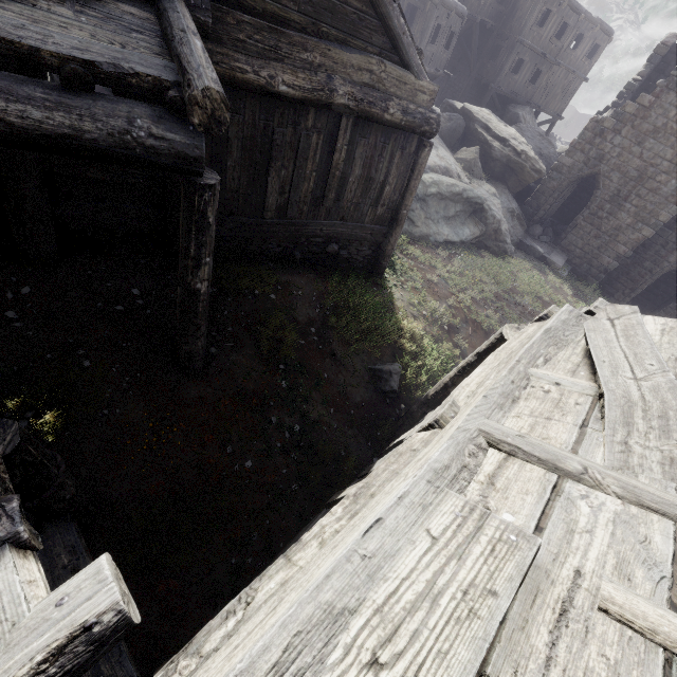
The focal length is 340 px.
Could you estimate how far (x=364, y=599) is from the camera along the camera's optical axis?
1302mm

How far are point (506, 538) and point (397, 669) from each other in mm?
671

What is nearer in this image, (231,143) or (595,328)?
(595,328)

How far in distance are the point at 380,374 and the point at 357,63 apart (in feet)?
18.6

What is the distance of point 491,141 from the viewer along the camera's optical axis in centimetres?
1839

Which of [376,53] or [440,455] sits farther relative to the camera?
[376,53]

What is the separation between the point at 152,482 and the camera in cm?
476

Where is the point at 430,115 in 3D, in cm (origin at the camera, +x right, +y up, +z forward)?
(179, 436, 663)

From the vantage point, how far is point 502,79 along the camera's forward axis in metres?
25.3

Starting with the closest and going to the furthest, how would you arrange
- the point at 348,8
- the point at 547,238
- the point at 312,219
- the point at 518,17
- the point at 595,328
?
the point at 595,328
the point at 348,8
the point at 312,219
the point at 547,238
the point at 518,17

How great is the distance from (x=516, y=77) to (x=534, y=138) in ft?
20.6

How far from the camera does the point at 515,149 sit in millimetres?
18250

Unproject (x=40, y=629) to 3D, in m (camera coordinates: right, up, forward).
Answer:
(-0.96, -0.94, 1.09)

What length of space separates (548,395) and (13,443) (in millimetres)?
3851

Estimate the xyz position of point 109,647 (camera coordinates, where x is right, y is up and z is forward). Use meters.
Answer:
(-0.80, -1.08, 1.18)

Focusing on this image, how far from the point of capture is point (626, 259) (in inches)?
750

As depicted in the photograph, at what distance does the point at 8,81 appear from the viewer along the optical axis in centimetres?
277

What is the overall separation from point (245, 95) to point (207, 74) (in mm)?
2296

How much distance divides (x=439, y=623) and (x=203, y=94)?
13.8 feet

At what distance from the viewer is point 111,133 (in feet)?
10.3

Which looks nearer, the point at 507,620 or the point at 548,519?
the point at 507,620

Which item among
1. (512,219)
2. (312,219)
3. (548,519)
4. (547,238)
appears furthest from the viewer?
(547,238)

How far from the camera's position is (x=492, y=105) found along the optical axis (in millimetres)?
29047
